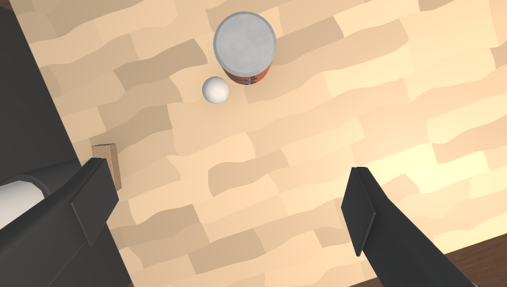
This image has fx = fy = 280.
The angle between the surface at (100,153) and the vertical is 90 degrees.
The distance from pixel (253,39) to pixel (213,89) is 10.4 cm.
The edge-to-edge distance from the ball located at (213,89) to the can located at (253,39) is 0.8 cm.
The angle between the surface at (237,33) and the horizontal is 0 degrees.
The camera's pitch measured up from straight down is 7 degrees.
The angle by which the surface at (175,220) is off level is 0 degrees.
